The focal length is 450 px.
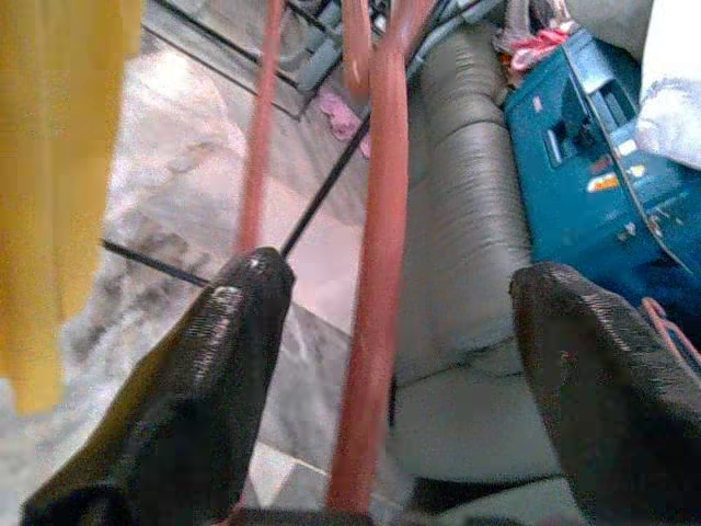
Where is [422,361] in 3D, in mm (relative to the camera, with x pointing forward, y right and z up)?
(867, 138, -201)

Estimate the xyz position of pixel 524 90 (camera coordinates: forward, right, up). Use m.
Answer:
(0.963, 0.376, 0.365)

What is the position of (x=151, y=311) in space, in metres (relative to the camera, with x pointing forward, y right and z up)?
(0.792, -0.357, -0.096)

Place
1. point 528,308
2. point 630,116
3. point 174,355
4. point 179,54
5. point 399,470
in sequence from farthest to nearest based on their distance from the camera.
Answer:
point 179,54 → point 399,470 → point 630,116 → point 528,308 → point 174,355

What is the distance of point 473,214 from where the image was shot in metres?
0.851

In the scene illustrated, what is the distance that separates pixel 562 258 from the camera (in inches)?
27.31

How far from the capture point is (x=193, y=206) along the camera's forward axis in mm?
953

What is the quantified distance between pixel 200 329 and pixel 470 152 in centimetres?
96.2

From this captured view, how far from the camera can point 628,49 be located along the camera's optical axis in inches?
31.01

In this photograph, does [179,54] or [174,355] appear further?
[179,54]

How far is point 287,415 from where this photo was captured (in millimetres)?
847

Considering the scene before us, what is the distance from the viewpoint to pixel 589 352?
0.070m

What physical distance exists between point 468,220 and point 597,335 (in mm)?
808

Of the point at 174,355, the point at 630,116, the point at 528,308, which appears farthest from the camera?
the point at 630,116

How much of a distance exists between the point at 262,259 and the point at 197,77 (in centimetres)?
121.3

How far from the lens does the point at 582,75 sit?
0.832 meters

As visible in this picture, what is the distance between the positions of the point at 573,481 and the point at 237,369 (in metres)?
0.062

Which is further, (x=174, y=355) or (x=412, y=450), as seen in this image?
(x=412, y=450)

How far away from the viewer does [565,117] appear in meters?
0.811

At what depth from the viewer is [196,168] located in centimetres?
100.4

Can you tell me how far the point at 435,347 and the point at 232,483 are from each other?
0.781 m

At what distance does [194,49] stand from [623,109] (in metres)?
1.021

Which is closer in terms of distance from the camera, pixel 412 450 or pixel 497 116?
pixel 412 450
